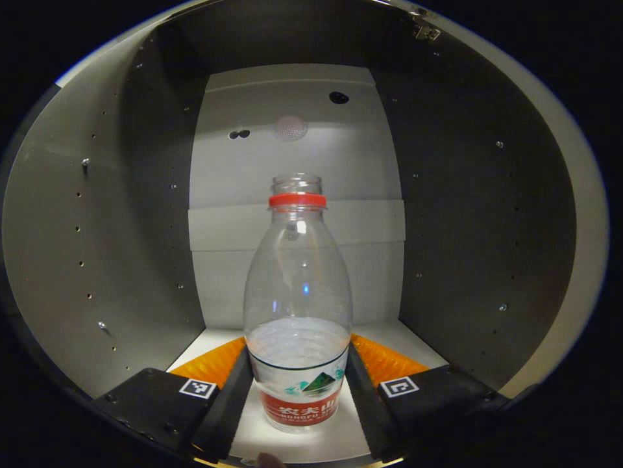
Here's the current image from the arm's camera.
Is it the pale back panel located at (298,149) or point (311,351) that's farther from the camera?
a. the pale back panel located at (298,149)
b. point (311,351)
=> a
how much further is point (339,197) than point (306,218) from the cam
a. 9.8 cm
b. 4.6 cm
c. 21.0 cm
=> c
What depth does the camera see point (140,341) at?
a. 13.7 cm
b. 23.7 cm
c. 7.9 cm
=> a
Where along the depth axis is point (199,379), counting from the camera?
a. 4.8 cm
b. 3.4 cm
c. 2.4 cm
d. 6.7 cm
=> d
